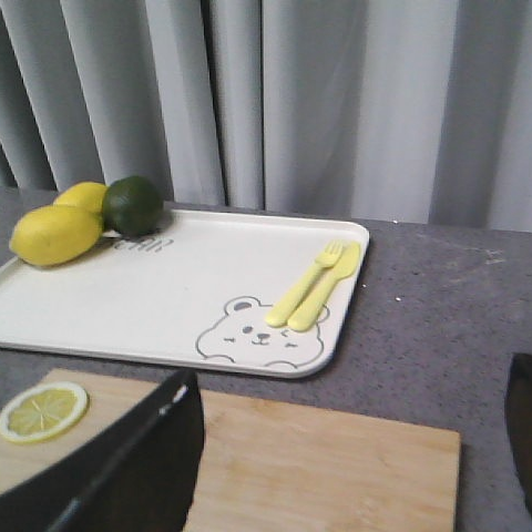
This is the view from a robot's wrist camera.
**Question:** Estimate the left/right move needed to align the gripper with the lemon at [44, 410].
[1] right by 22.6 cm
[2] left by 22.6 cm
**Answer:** [2]

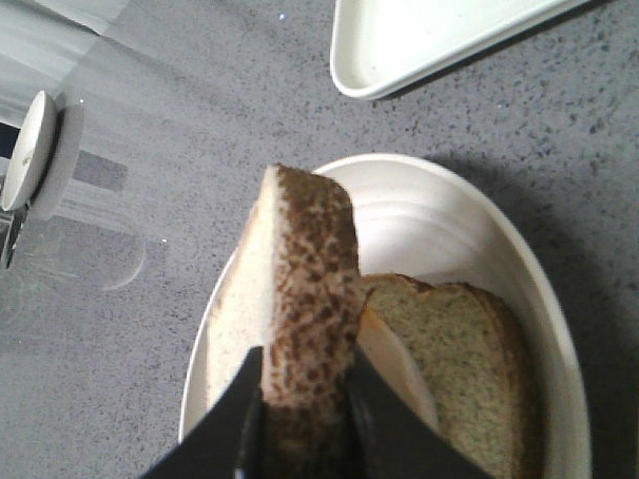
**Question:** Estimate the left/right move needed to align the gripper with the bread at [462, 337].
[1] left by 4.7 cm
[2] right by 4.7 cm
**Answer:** [2]

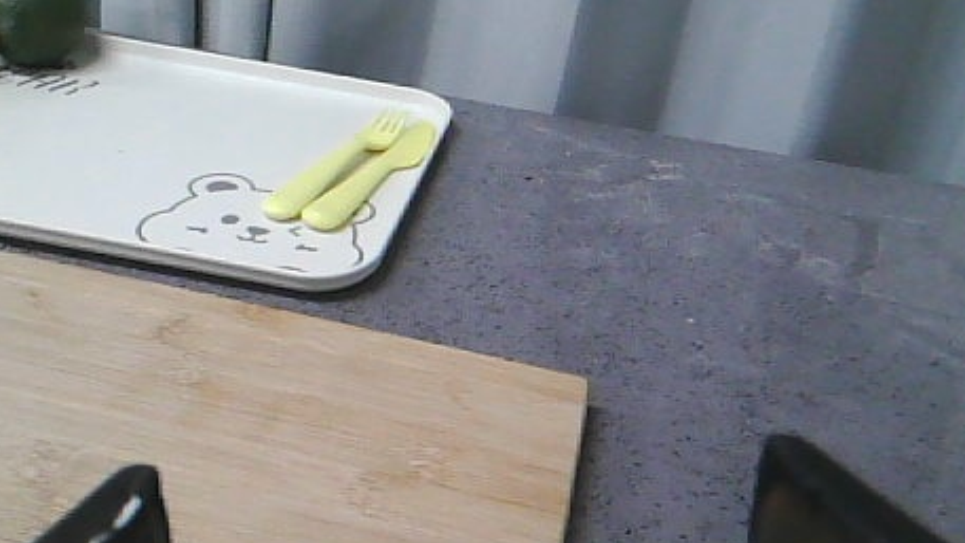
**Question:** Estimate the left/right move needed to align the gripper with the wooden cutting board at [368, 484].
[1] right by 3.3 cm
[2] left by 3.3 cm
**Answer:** [2]

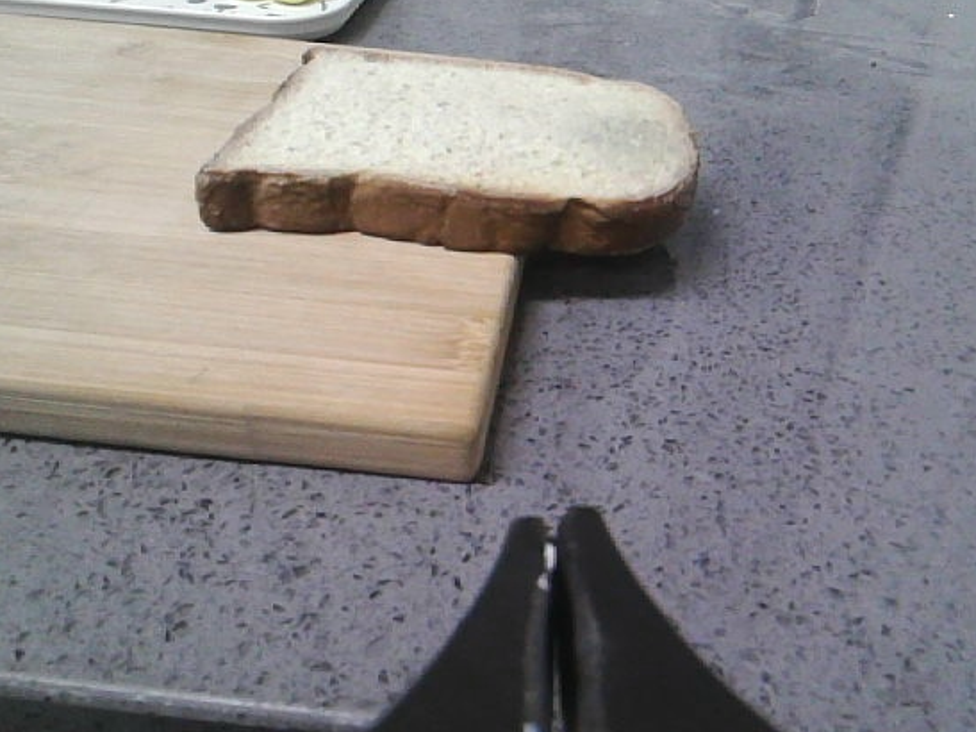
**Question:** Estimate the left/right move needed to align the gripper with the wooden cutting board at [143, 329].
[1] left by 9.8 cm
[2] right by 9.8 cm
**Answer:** [1]

